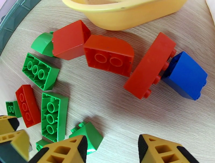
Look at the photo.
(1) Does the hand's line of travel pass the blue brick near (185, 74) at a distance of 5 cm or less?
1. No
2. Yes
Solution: 1
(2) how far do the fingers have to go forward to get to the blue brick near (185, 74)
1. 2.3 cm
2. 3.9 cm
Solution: 1
